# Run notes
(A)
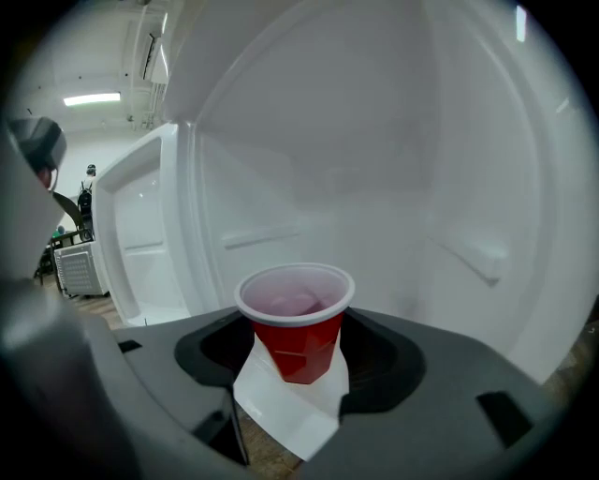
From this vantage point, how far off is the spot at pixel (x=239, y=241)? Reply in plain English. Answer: Somewhere near 6.8 inches.
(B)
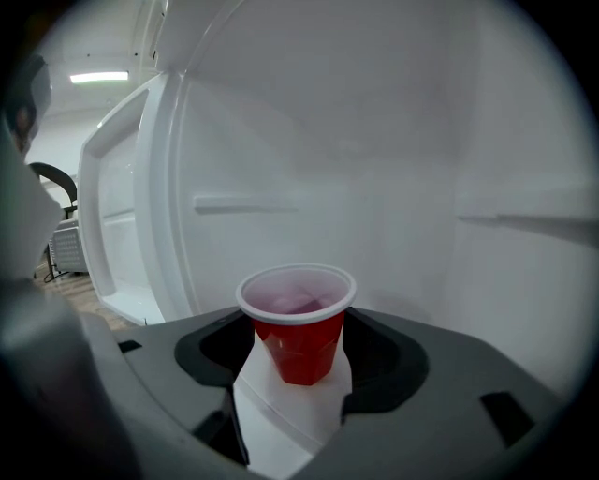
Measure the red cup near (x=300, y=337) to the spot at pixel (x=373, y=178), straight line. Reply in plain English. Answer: Around 6.2 inches.
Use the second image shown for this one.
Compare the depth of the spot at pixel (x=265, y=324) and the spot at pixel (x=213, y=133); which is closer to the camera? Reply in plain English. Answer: The spot at pixel (x=265, y=324) is in front.
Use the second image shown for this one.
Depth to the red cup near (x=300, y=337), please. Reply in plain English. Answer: Its depth is about 2.4 inches.
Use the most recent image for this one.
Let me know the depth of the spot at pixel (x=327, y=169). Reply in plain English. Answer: It's roughly 6.4 inches from the lens.
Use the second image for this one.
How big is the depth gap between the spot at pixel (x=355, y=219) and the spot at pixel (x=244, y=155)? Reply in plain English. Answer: By about 0.9 inches.
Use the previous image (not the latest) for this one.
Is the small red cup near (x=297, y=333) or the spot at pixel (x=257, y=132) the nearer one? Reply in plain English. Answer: The small red cup near (x=297, y=333) is the nearer one.
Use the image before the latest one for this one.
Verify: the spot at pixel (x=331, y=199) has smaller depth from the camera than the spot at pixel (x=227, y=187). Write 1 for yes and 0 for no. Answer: 0
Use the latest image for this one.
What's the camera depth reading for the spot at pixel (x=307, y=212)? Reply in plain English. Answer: The spot at pixel (x=307, y=212) sits about 7.5 inches away.
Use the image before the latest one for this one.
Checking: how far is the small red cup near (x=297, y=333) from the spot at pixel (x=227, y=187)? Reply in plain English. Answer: About 6.7 inches apart.
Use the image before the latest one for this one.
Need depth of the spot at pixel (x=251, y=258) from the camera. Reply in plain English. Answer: The depth is 7.4 inches.
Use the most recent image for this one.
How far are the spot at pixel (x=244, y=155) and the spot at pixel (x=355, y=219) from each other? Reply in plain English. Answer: Around 5.6 inches, point to point.
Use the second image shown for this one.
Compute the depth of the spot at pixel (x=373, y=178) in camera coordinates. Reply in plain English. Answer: Around 5.4 inches.
